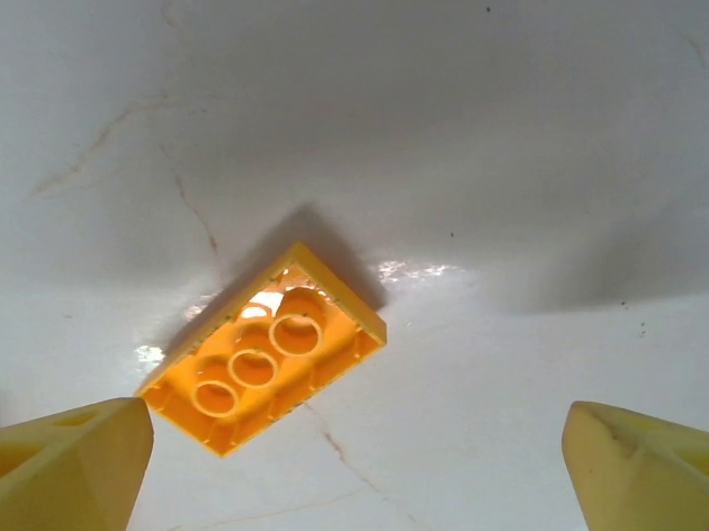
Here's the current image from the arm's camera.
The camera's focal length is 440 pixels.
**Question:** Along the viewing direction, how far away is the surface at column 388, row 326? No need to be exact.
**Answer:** 12 cm

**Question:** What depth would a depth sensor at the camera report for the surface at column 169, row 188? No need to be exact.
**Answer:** 10 cm

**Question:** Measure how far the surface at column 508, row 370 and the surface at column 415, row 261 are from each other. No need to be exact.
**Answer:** 4 cm

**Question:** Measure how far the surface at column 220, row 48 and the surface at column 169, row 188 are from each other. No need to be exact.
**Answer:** 3 cm

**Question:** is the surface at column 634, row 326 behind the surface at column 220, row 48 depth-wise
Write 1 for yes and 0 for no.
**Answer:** 1

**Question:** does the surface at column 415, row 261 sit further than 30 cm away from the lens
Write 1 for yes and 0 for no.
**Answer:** 0

